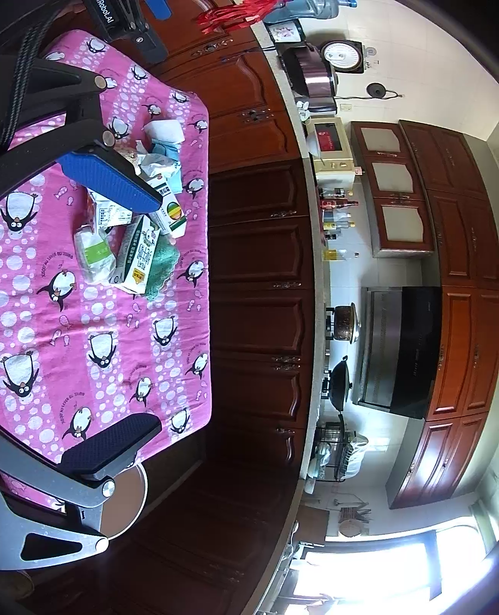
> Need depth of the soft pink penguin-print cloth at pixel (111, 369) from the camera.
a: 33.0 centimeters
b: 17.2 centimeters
a
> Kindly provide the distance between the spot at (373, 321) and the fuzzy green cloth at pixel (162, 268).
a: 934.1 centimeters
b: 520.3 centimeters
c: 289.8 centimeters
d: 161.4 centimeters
d
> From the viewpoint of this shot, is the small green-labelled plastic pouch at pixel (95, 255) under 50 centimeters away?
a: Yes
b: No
a
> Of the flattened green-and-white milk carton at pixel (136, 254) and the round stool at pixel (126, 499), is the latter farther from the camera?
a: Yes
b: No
a
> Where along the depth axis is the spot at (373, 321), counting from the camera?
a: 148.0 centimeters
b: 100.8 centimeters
a
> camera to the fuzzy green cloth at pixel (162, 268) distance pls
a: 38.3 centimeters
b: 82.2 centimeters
a
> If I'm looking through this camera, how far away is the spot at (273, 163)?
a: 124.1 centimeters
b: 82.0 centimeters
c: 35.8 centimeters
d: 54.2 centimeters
a
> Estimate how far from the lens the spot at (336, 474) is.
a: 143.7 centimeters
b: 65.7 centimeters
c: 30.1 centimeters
a
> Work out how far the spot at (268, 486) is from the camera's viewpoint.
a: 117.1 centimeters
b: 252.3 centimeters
a
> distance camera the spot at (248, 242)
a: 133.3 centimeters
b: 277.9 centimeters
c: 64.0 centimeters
a
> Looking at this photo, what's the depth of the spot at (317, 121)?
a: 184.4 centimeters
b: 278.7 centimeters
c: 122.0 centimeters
c
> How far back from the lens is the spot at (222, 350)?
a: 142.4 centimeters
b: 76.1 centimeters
a
